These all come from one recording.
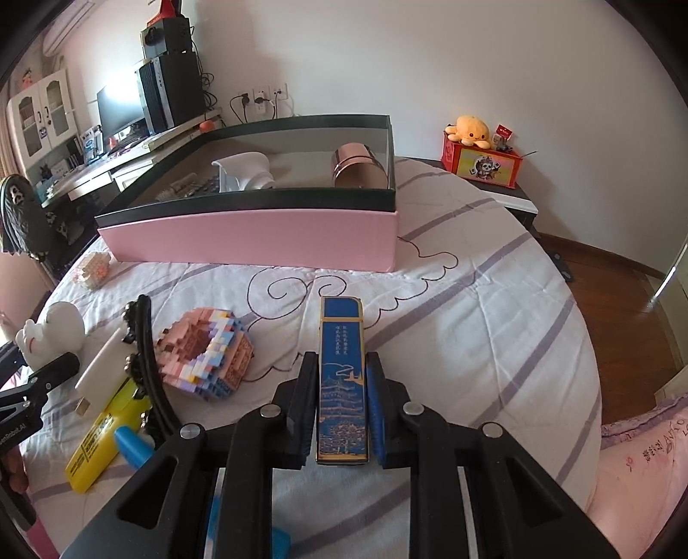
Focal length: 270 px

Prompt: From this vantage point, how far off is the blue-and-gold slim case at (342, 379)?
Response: 9.9 cm.

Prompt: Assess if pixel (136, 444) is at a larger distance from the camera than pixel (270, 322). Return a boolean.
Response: false

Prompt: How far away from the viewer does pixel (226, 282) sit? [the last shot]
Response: Roughly 17.5 cm from the viewpoint.

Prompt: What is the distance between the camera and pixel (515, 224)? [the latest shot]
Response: The camera is 20.5 cm from pixel (515, 224).

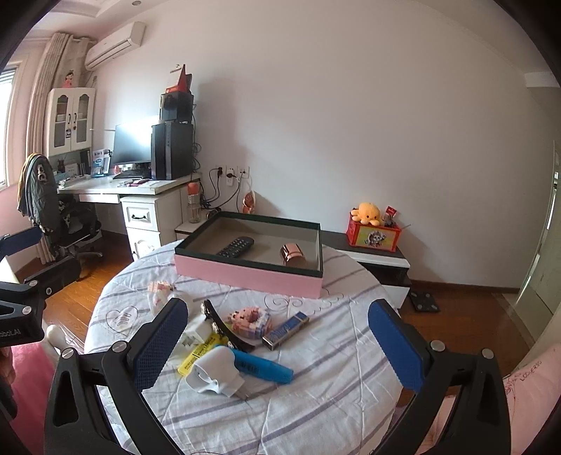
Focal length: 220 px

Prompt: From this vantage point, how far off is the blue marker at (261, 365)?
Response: About 22.2 cm from the camera.

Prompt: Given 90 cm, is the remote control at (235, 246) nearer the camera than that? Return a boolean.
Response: true

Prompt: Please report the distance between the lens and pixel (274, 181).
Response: Approximately 142.5 cm.

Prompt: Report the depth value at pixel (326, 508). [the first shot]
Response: Roughly 8.2 cm from the viewpoint.

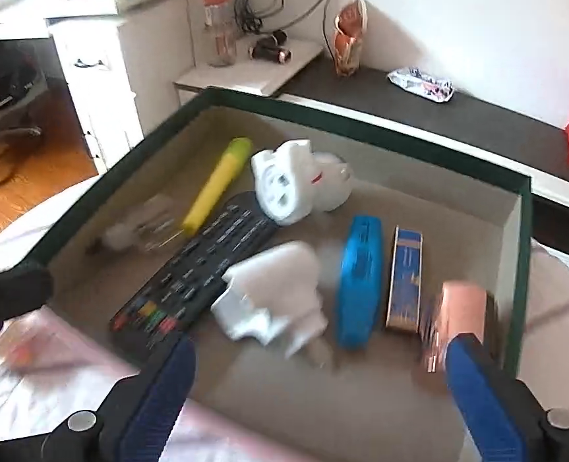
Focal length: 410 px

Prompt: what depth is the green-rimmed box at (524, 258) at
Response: 21.3 cm.

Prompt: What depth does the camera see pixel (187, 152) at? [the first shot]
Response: Roughly 28.9 cm.

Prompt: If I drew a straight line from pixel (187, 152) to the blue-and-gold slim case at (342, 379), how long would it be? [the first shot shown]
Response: Roughly 36.8 cm.

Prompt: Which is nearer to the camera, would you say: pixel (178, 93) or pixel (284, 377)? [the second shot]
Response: Pixel (284, 377) sits closer.

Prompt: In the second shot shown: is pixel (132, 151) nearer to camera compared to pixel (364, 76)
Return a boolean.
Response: false

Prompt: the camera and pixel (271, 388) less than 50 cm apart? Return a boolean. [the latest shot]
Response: true

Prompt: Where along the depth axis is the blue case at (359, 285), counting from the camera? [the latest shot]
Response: Looks like 24.3 cm.

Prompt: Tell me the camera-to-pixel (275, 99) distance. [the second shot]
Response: 120.6 cm, roughly.

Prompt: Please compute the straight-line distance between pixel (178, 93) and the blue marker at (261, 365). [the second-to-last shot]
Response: Close to 144.5 cm.

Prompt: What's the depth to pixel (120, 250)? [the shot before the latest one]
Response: Approximately 171.8 cm.

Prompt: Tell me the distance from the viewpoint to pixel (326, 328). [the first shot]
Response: Estimated at 11.6 cm.

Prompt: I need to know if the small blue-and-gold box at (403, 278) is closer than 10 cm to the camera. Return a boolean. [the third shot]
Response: false

